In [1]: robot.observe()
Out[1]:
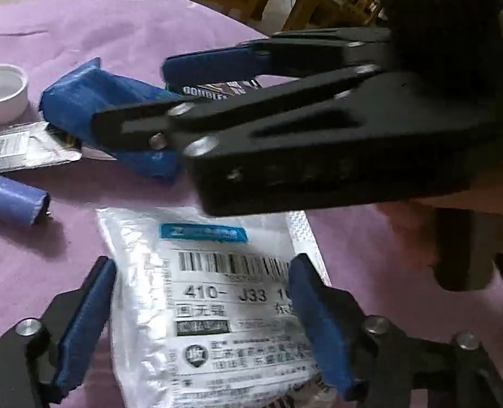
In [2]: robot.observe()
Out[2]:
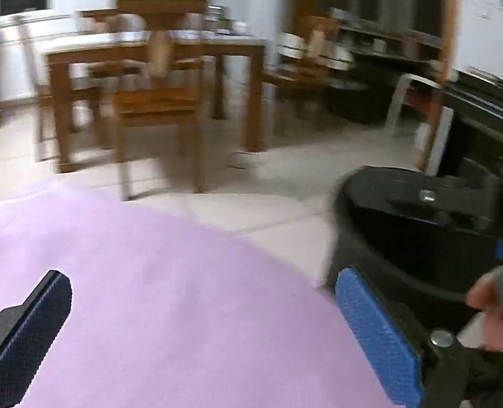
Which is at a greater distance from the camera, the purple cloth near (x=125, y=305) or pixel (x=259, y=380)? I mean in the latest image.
purple cloth near (x=125, y=305)
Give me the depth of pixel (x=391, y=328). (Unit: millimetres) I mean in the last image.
82
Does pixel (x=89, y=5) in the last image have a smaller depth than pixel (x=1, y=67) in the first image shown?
No
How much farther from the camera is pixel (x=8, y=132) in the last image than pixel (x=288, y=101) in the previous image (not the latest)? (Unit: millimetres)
2214
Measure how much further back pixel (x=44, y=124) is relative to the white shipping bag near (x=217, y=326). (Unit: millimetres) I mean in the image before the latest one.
34
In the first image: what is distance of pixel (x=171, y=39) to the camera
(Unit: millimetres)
253
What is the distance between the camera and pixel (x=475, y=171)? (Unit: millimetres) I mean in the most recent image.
1402
